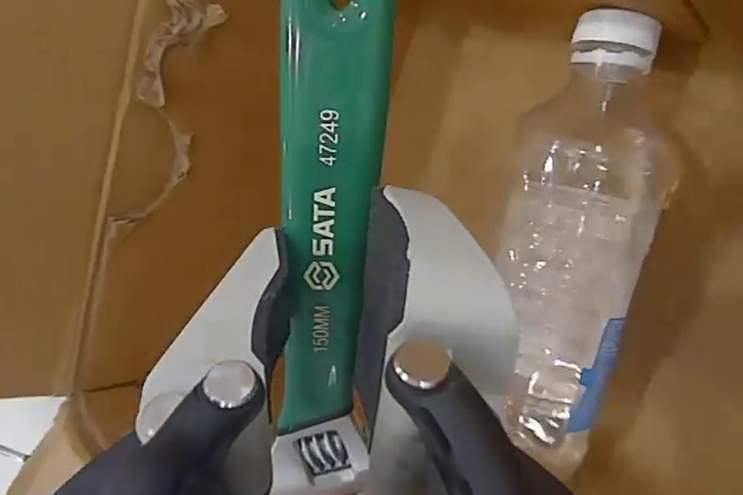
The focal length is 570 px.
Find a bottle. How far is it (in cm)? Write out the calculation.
Location: (592, 169)
Edge pixels: (506, 214), (643, 259)
Span in pixels = √((643 - 506)² + (259 - 214)²) = 144 px
True span ≈ 5.5 cm
Depth = focal length · true span / span in pixels = 570 · 5.5 / 144 = 21.8 cm
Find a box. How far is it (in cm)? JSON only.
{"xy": [0, 26], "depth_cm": 19.2}
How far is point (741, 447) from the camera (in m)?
0.204
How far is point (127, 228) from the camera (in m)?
0.245
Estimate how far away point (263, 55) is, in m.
0.250
